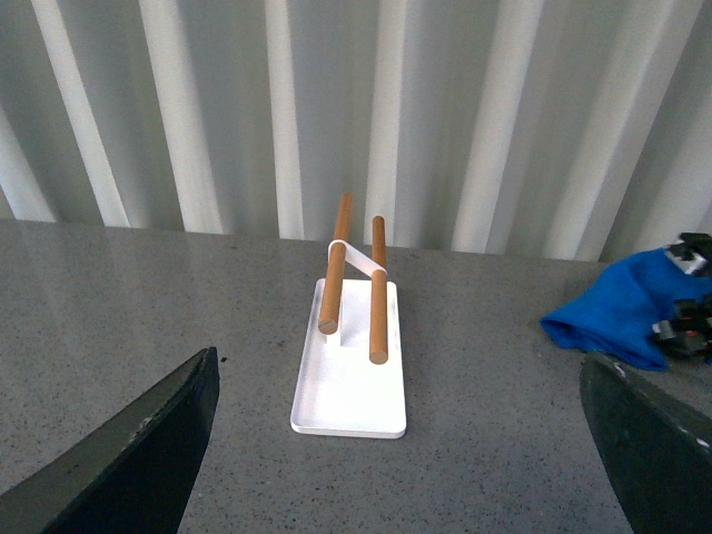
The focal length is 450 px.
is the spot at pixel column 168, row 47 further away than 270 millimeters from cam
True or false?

true

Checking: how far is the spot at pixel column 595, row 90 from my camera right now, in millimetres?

Close to 588 millimeters.

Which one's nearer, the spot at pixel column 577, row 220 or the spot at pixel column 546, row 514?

The spot at pixel column 546, row 514 is closer.

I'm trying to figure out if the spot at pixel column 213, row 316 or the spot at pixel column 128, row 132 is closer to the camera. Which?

The spot at pixel column 213, row 316.

